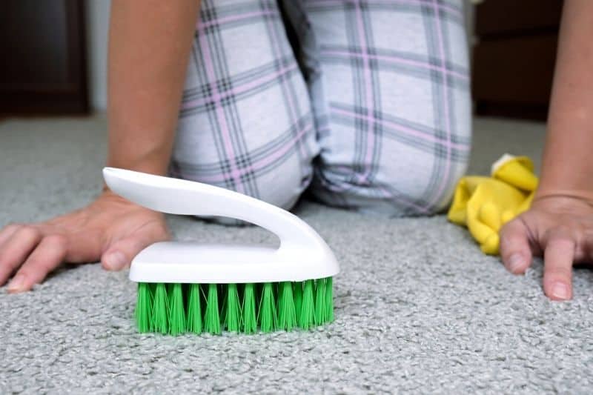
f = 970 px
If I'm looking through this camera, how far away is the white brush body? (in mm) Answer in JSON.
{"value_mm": 604}

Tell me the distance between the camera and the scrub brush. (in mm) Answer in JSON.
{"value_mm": 596}

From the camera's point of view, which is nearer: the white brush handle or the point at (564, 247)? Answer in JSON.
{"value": "white brush handle"}

